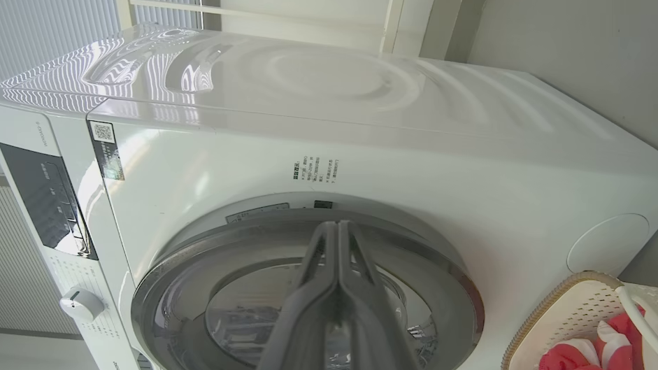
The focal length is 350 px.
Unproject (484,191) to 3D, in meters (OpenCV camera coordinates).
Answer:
(0.182, 0.008, 0.400)

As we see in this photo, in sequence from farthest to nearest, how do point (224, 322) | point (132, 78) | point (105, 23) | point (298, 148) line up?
point (105, 23), point (224, 322), point (132, 78), point (298, 148)

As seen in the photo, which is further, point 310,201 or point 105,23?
point 105,23

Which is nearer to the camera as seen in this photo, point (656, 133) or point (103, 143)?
point (103, 143)

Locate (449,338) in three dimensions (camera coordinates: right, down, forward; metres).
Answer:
(0.180, 0.230, 0.514)

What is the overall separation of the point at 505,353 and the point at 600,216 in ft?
0.951

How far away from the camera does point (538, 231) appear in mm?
435

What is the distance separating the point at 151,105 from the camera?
0.385m

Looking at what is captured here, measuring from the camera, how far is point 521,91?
0.585 m

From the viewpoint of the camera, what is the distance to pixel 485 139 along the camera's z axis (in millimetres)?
403

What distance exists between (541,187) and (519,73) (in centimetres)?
41.3

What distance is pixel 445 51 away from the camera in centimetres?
103.7

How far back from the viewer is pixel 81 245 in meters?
0.457

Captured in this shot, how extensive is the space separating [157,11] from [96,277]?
1005 mm

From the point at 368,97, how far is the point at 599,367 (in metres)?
0.453

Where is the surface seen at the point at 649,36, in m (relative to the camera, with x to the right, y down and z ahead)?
(0.478, -0.221, 0.480)

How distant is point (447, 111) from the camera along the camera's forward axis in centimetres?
46.7

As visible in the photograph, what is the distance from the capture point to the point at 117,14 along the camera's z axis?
1127 mm

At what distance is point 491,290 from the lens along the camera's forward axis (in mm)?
498

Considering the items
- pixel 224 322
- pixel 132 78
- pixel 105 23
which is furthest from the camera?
pixel 105 23

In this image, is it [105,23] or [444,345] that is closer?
[444,345]

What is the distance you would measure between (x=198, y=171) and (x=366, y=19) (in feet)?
3.266

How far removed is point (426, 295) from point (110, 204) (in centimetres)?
42.1
